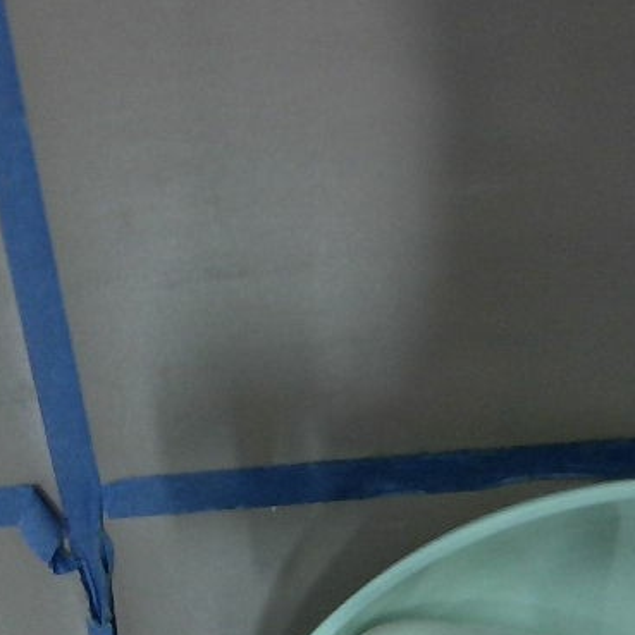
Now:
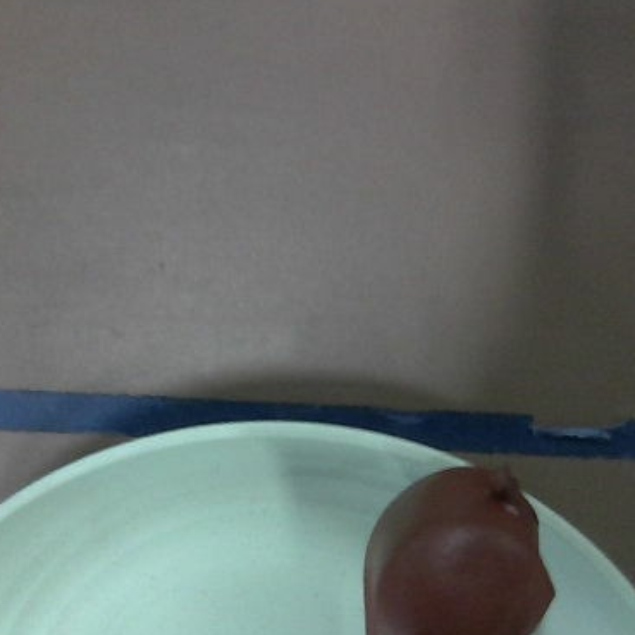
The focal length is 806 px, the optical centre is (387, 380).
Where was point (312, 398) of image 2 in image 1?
[621, 432]
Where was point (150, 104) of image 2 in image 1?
[439, 146]
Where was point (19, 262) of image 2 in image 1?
[305, 332]
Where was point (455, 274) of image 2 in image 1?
out of view
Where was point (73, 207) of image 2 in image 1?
[359, 267]
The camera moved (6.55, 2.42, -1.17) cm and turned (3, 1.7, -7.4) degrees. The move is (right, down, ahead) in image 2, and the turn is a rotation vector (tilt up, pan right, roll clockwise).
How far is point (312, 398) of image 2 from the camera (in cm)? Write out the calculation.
Same point in image 1: (621, 432)
Lens distortion: small
Corrected for the turn = (621, 432) rotated by (-3, -1.7, 7.4) degrees = (585, 502)
Shift in x = 585 - 312 = 273 px
Pixels from centre = 585 - 387 = 198 px
Depth = (focal length · move right - pixels from centre · move ahead) / shift = (806 · 6.55 - 198 · (-1.17)) / 273 = (5279.3 - (-231.66)) / 273 = 5510.96 / 273 = 20.2 cm
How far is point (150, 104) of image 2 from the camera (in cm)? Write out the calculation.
Same point in image 1: (439, 146)
Lens distortion: small
Corrected for the turn = (439, 146) rotated by (-3, -1.7, 7.4) degrees = (441, 198)
Shift in x = 441 - 150 = 291 px
Pixels from centre = 441 - 387 = 54 px
Depth = (focal length · move right - pixels from centre · move ahead) / shift = (806 · 6.55 - 54 · (-1.17)) / 291 = (5279.3 - (-63.18)) / 291 = 5342.48 / 291 = 18.4 cm
